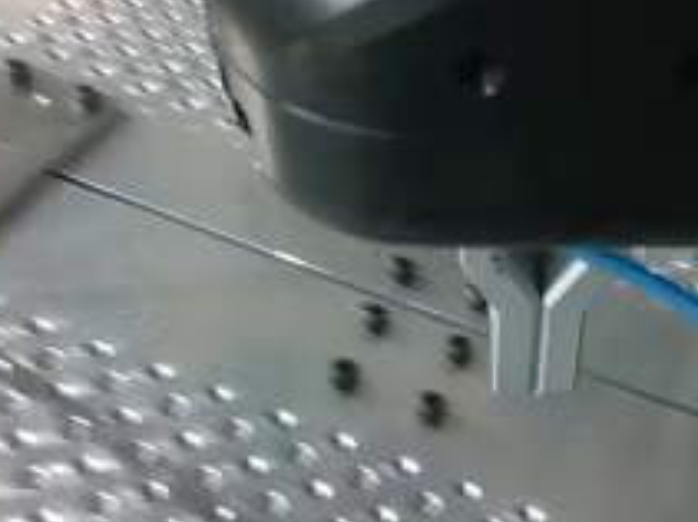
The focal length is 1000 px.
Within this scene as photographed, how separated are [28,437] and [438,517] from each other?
11.8 cm

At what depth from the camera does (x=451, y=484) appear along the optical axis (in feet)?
0.979

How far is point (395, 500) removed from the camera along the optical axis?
291mm

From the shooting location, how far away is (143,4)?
490 millimetres

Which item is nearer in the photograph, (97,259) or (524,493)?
(524,493)

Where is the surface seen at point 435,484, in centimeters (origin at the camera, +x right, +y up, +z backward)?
(2.6, -6.7, -29.8)

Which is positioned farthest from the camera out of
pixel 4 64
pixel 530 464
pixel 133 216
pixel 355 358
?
pixel 4 64

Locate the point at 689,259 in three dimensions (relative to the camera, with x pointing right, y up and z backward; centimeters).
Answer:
(14.0, 0.1, -40.2)

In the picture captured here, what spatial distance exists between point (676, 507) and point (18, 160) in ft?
0.849

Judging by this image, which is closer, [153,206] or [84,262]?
[84,262]

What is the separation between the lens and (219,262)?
36.0 cm

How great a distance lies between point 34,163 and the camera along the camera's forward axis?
1.247 feet

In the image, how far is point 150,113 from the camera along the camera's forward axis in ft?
1.390

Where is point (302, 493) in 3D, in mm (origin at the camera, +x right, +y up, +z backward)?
(-13, -67, -289)

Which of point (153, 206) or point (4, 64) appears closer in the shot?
point (153, 206)

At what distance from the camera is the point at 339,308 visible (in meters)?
0.350

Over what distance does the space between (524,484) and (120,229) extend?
0.550 feet

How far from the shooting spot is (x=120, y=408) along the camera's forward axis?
0.305 meters

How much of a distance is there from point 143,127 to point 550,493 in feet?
0.724

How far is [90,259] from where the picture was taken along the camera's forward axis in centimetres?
35.2

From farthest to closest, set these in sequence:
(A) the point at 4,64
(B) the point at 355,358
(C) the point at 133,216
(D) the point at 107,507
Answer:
(A) the point at 4,64 → (C) the point at 133,216 → (B) the point at 355,358 → (D) the point at 107,507

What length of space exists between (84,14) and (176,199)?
0.137 m

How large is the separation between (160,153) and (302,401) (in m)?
0.135
